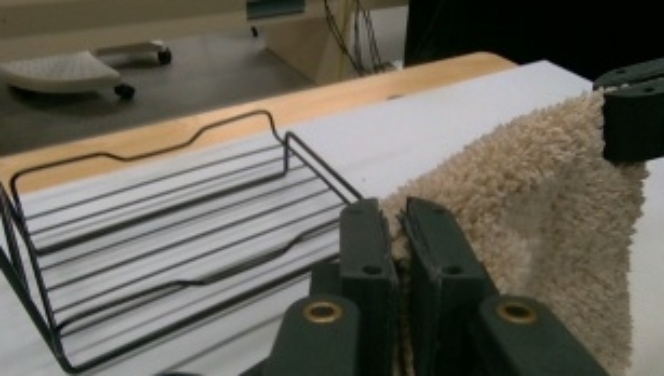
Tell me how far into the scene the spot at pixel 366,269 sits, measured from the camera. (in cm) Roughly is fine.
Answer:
8 centimeters
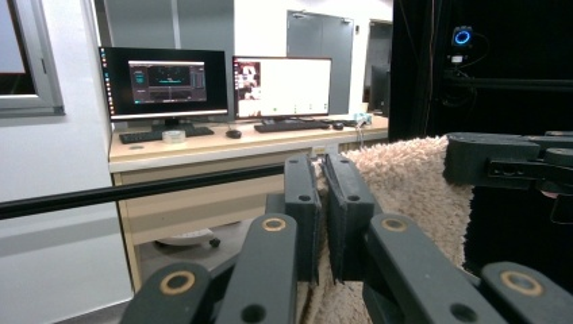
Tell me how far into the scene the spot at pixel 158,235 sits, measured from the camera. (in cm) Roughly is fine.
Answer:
131 centimeters
